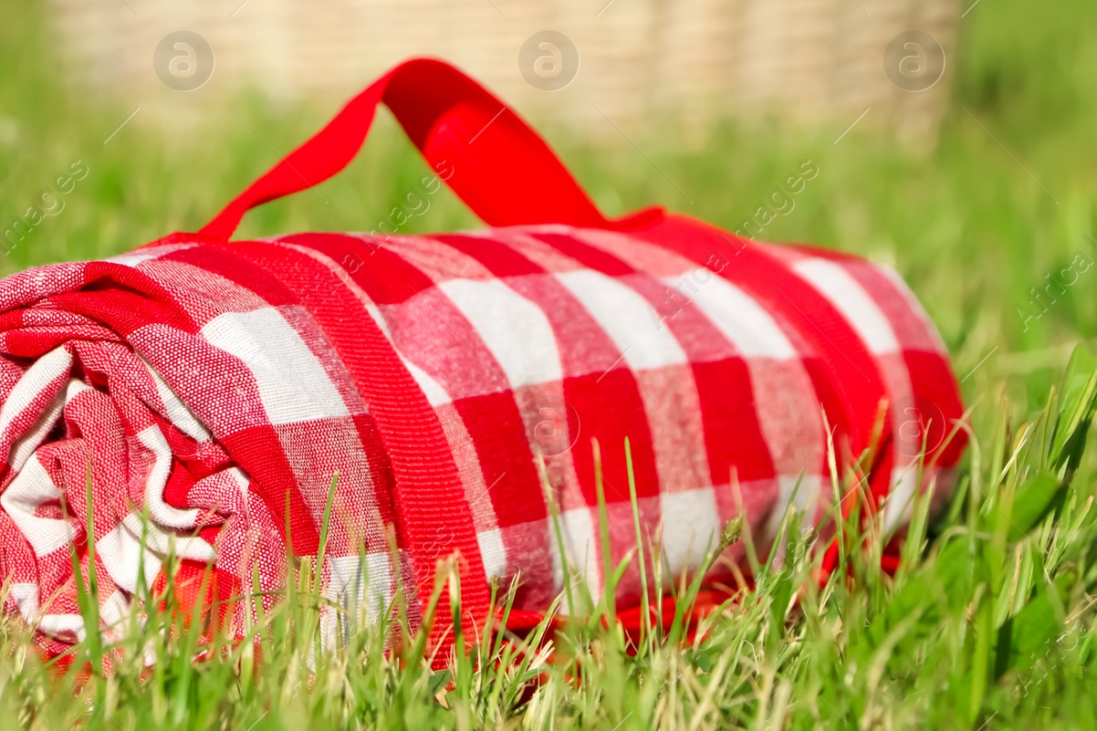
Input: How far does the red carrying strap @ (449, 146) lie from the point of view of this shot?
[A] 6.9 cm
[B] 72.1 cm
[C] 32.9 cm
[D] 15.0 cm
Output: [B]
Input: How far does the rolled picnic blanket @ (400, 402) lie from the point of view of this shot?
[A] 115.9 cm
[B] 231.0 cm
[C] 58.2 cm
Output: [C]
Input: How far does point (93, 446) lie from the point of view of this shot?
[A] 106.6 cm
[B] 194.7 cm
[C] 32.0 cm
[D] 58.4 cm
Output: [D]
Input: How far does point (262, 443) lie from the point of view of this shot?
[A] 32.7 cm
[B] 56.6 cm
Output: [B]
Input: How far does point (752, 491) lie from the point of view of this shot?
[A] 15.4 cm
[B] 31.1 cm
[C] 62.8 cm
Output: [C]
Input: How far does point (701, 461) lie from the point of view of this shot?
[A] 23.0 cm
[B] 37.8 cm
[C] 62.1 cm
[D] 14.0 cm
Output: [C]
